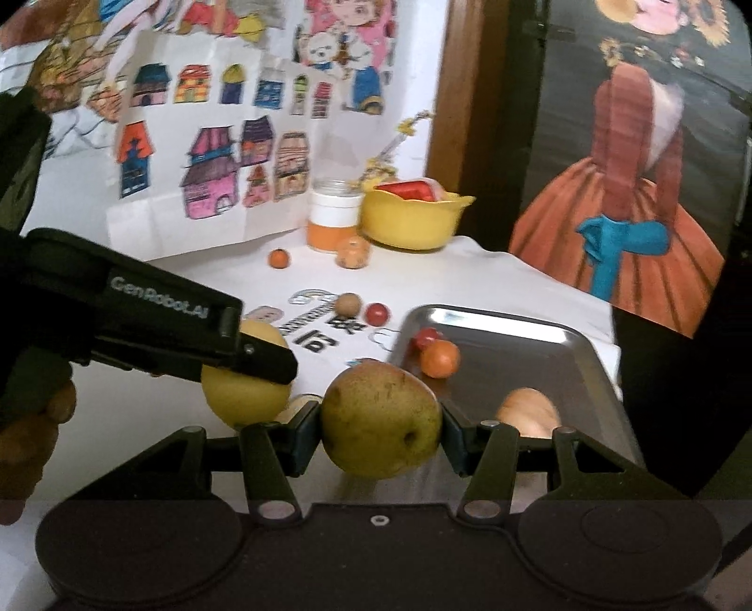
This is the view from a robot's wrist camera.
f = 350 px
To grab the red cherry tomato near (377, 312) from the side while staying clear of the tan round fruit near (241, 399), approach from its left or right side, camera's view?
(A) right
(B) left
(A) right
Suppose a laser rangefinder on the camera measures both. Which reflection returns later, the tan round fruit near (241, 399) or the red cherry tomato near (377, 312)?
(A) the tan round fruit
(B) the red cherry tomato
(B) the red cherry tomato
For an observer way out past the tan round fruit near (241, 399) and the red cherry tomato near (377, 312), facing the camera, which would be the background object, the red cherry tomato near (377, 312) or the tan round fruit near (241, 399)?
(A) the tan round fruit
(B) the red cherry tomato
(A) the tan round fruit
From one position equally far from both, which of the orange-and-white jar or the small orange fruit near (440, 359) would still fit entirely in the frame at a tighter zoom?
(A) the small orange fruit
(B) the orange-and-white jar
(A) the small orange fruit
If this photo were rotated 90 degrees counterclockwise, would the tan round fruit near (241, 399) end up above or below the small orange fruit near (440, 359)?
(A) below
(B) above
(A) below
